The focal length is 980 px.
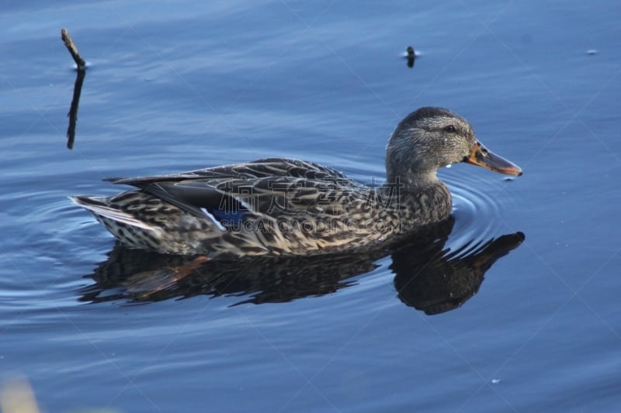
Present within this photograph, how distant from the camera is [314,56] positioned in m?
12.0

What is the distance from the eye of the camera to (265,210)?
30.3 ft

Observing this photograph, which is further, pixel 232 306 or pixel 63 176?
pixel 63 176

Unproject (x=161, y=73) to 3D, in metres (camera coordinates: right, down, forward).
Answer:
(-1.79, -1.59, 11.77)

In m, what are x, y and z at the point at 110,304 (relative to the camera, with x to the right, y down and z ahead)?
(-1.65, 0.81, 8.09)

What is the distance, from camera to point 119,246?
30.9 ft

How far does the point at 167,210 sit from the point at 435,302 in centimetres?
275

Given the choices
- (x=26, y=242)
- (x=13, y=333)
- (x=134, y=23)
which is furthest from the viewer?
(x=134, y=23)

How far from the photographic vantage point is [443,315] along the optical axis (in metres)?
7.79

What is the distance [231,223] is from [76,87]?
11.2 feet

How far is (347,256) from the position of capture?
9172 millimetres

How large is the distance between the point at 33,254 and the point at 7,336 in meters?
1.62

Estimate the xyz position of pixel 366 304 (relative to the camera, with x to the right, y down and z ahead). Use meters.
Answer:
(0.46, 0.80, 7.96)

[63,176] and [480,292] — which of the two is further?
[63,176]

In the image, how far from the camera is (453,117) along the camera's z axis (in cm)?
996

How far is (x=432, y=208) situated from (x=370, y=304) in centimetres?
214

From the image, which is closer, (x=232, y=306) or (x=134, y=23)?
(x=232, y=306)

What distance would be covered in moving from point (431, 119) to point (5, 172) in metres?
4.47

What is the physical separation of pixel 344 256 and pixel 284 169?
1041 millimetres

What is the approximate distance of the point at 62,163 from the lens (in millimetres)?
10539

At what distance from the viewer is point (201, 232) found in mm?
9211

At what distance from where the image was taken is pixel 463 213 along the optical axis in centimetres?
998

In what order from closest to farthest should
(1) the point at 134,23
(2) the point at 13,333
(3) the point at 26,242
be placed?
(2) the point at 13,333, (3) the point at 26,242, (1) the point at 134,23
